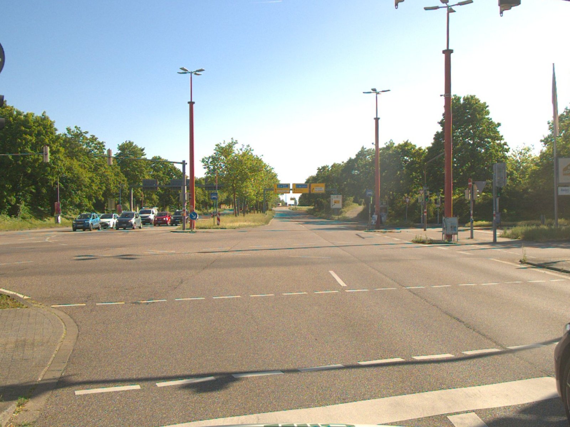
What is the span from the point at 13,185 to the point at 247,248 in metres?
50.4

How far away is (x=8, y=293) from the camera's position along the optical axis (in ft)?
32.6

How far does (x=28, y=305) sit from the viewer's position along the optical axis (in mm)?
9566

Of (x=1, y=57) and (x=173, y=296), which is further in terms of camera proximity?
(x=173, y=296)

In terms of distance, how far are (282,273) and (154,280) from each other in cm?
333

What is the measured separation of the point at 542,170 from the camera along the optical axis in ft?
202

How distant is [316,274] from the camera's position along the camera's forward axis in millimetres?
14462

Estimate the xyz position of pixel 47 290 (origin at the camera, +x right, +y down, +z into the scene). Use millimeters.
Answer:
(-4740, 1475, 11461)

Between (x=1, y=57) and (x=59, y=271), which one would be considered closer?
(x=1, y=57)

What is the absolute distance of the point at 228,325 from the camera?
26.8 ft

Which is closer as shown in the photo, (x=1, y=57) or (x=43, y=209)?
(x=1, y=57)

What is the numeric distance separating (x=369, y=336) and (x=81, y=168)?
75.5 meters

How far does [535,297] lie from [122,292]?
7.98 metres

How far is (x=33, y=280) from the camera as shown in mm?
12809

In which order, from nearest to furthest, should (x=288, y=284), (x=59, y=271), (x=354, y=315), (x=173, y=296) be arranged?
(x=354, y=315)
(x=173, y=296)
(x=288, y=284)
(x=59, y=271)

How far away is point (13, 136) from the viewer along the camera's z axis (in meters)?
63.2

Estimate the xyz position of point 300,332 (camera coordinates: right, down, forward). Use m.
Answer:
(0.21, 1.51, 7.68)

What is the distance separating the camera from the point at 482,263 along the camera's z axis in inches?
707

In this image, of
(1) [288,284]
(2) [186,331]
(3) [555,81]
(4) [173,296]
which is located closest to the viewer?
(2) [186,331]

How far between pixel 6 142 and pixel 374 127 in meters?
39.3

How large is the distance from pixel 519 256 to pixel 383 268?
6.93 meters

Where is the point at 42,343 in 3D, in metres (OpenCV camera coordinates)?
(-2.90, 1.48, 6.88)

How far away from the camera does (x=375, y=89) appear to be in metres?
54.1
